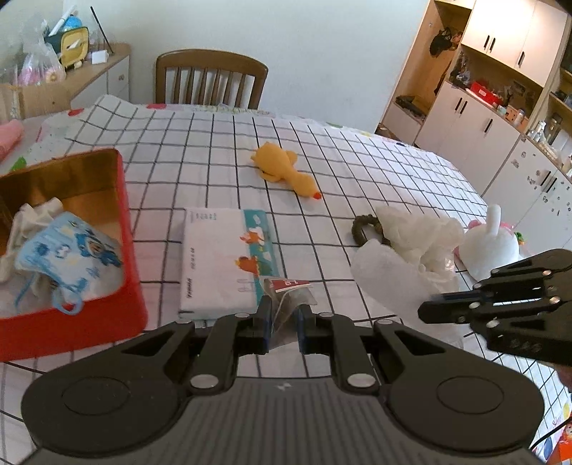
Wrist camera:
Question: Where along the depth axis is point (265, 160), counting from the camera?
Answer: Roughly 0.355 m from the viewpoint.

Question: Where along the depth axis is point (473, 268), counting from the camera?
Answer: Roughly 0.316 m from the viewpoint.

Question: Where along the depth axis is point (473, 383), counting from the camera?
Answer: Roughly 0.048 m from the viewpoint.

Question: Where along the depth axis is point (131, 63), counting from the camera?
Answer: Roughly 0.811 m from the viewpoint.

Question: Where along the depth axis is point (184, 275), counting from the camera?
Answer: Roughly 0.208 m from the viewpoint.

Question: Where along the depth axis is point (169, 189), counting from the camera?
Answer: Roughly 0.303 m from the viewpoint.

